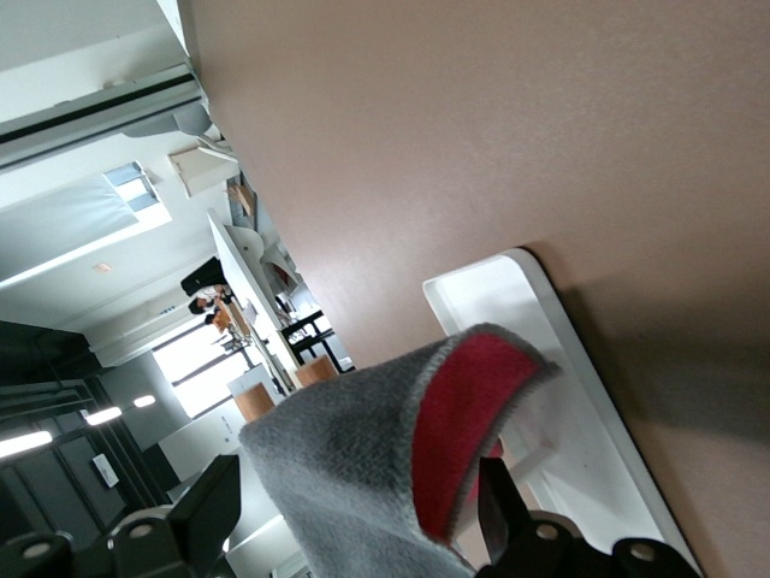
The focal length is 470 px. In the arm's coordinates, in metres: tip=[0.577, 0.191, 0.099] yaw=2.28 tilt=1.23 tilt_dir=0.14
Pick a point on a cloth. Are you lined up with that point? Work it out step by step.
Cloth: at (349, 458)
Going straight down, the gripper lands at: (359, 470)
Offset right in the image: about 0.001 m
Offset up in the image: about 0.026 m
Image right, in the arm's axes = (cos(yaw), sin(yaw)) = (cos(2.28), sin(2.28)) = (-0.651, 0.759)
Image up, in the arm's axes = (-sin(yaw), cos(yaw)) = (-0.759, -0.651)
Move = offset right * image right + offset up * image up = 0.001 * (-0.651, 0.759) + 0.026 * (-0.759, -0.651) = (-0.020, -0.016) m
New position = tip + move = (0.577, 0.191) + (-0.020, -0.016) = (0.557, 0.175) m
Distance to move = sqrt((-0.020)^2 + (-0.016)^2) = 0.026 m
Lined up (within 0.02 m)? 0.026 >= 0.02, so no
